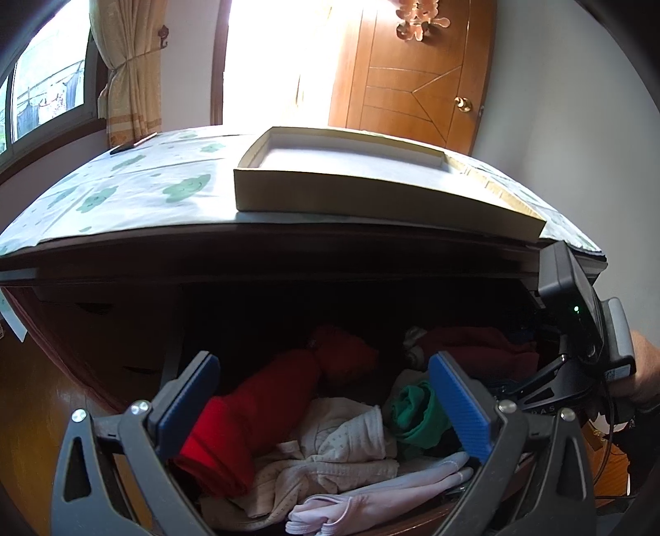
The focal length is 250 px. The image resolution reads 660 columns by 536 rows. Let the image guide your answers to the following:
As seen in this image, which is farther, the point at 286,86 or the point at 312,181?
the point at 286,86

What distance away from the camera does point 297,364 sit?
0.661 ft

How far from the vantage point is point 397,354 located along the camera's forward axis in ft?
0.818

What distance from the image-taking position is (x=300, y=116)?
2468 mm

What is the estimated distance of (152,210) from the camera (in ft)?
0.540

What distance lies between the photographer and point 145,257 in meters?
0.156

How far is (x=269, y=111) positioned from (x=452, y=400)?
9.937ft

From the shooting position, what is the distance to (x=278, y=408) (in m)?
0.167

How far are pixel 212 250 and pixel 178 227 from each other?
0.098 ft

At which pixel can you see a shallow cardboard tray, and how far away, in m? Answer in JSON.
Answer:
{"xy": [371, 198], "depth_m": 0.168}

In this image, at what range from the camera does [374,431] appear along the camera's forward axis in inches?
5.83

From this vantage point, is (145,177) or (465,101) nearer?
(145,177)

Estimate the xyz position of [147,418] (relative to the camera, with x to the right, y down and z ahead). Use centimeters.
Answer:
(-6.0, 4.6, 6.1)

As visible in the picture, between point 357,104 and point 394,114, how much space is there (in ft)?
0.849

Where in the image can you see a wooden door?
(413, 70)

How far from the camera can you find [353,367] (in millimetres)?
217

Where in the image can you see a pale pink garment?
(371, 491)

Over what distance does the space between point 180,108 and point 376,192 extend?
1143 millimetres

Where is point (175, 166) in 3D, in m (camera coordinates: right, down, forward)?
(-0.187, -0.147, 0.253)
